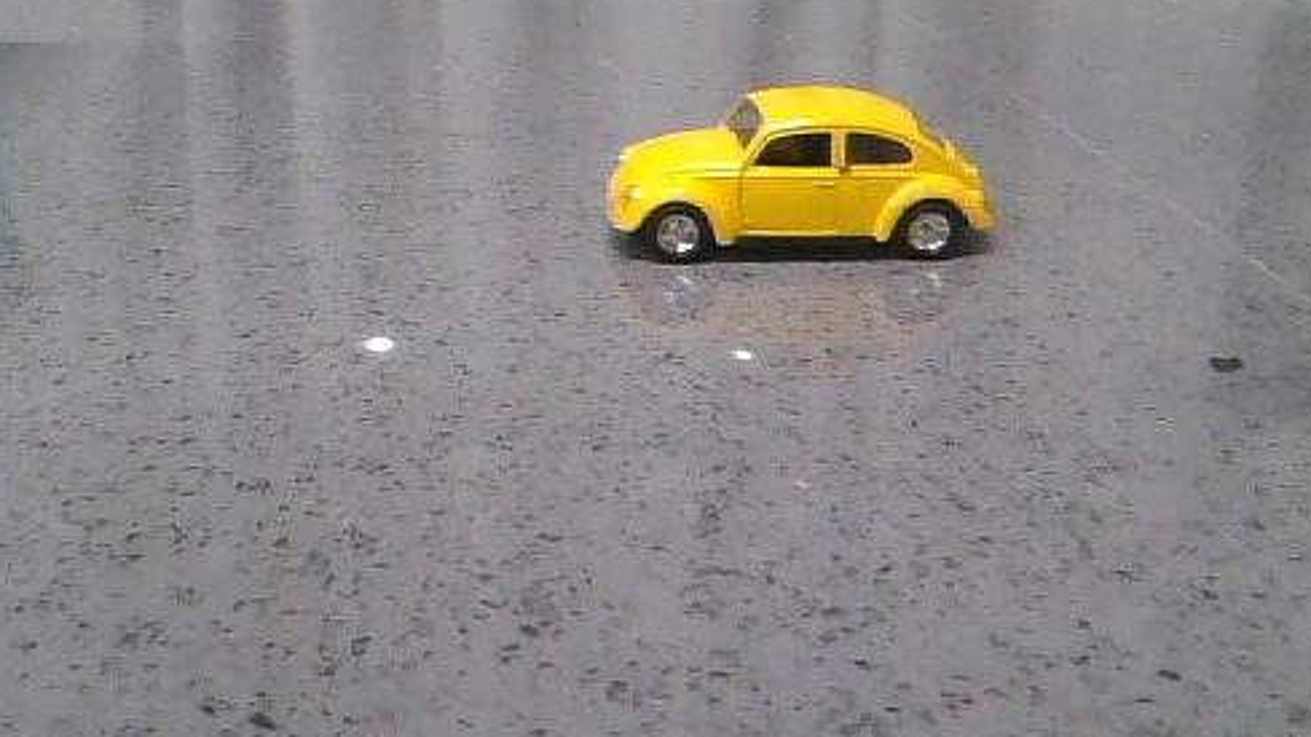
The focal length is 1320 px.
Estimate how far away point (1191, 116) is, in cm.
79.2
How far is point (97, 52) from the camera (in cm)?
76.0
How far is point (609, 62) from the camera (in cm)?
80.1
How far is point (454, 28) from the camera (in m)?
0.764
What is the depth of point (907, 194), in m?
0.355
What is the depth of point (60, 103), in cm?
76.9
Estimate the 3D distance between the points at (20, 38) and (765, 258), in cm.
55.4
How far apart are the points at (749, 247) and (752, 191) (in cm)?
1.5
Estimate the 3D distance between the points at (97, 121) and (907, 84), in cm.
47.5
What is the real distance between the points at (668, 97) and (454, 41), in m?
0.131
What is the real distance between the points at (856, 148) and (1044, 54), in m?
0.551
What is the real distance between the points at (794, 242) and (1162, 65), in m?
0.559
